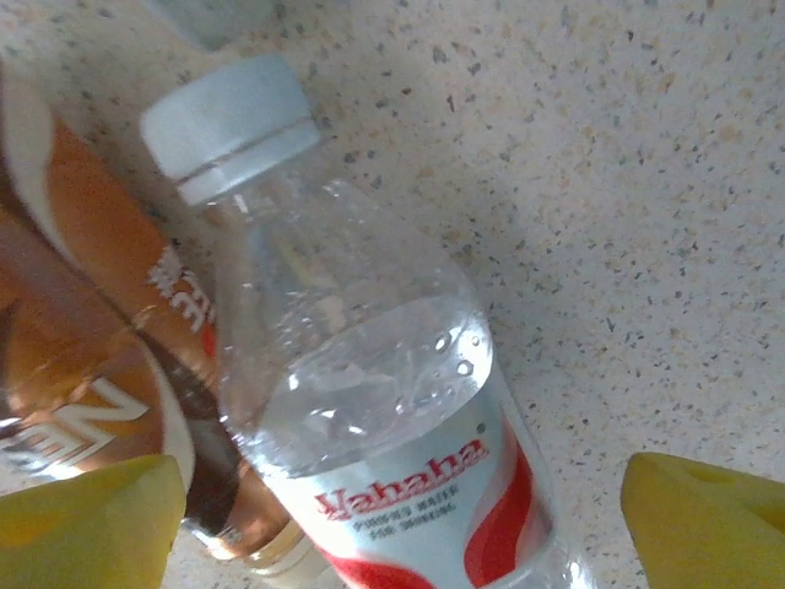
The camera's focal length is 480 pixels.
In a horizontally flipped print of this photo, which half, left or right, should you tell a friend to check for the white cap near [238, 122]? Right
From the camera, which is not to the right of the other, the white cap near [238, 122] or the white-capped bottle near [366, 399]? The white cap
